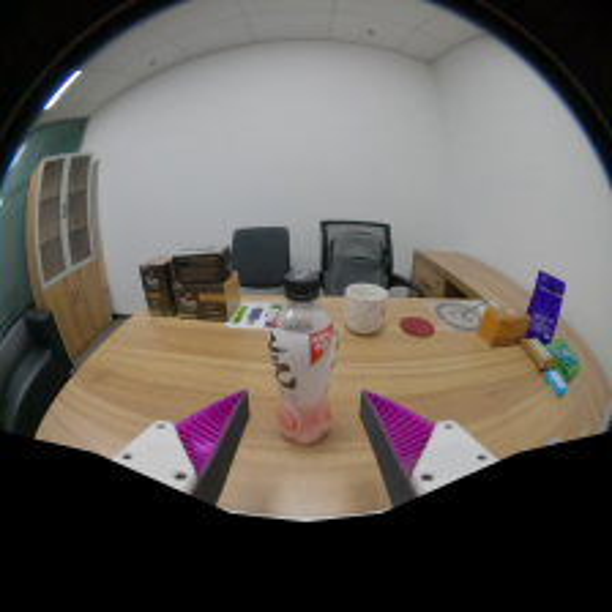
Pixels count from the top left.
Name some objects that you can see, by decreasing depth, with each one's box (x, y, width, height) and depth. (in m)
- black office chair: [232, 227, 58, 65], 1.468 m
- black office chair: [320, 221, 103, 77], 1.219 m
- wooden cabinet: [410, 251, 71, 47], 1.181 m
- colorful paper sheet: [227, 303, 54, 28], 0.581 m
- dark brown box: [172, 273, 68, 49], 0.529 m
- red round coaster: [399, 317, 35, 19], 0.525 m
- dark brown box: [139, 257, 39, 60], 0.511 m
- dark brown box: [172, 246, 58, 38], 0.492 m
- white mug: [344, 284, 44, 49], 0.458 m
- orange box: [478, 306, 52, 41], 0.400 m
- plastic drink bottle: [268, 270, 71, 173], 0.196 m

